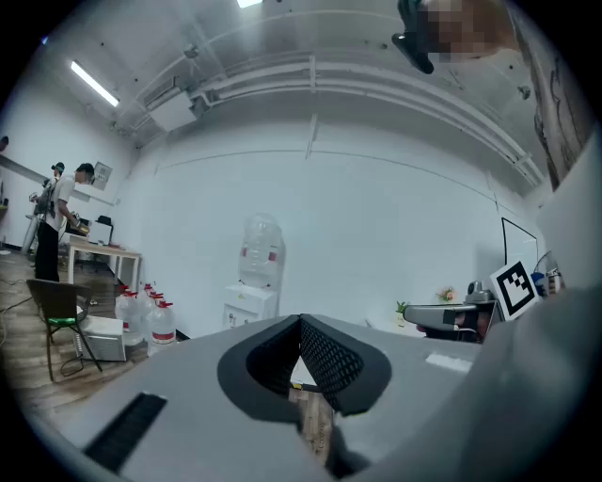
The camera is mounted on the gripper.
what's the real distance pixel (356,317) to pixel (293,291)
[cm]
52.3 centimeters
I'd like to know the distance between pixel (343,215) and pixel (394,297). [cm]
75.4 centimeters
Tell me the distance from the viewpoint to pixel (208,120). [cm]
166.9 centimeters
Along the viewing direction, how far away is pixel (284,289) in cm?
105.8 centimeters
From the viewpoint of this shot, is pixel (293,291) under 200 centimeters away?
yes
